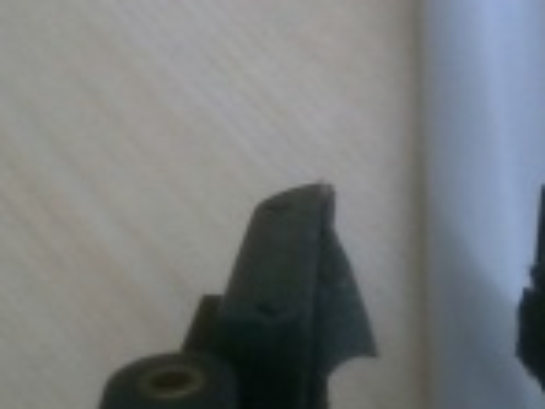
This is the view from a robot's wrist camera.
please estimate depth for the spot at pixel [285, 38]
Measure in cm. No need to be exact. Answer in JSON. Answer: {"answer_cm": 17}
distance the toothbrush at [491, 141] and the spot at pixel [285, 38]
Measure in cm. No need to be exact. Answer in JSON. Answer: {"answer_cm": 5}
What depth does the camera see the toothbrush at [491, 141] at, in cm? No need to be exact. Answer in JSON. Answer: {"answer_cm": 14}
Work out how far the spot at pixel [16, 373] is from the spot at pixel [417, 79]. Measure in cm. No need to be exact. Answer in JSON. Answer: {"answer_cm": 10}
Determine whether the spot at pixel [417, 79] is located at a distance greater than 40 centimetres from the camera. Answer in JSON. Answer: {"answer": false}
